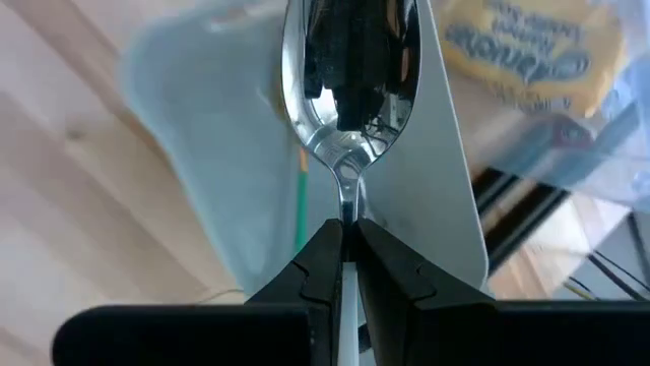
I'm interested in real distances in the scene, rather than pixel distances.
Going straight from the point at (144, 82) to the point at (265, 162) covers 8.5 centimeters.
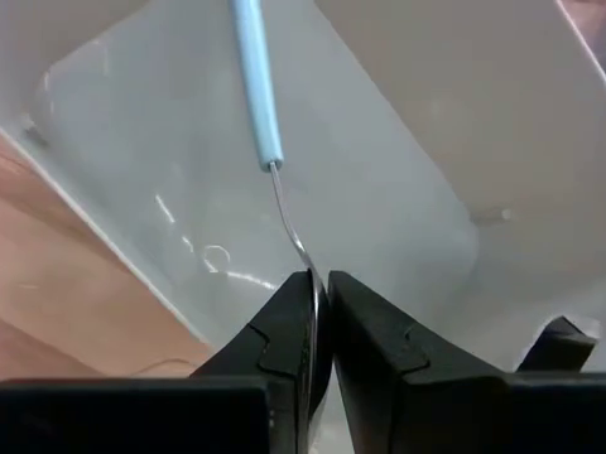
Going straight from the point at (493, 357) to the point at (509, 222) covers 6.1 centimeters.
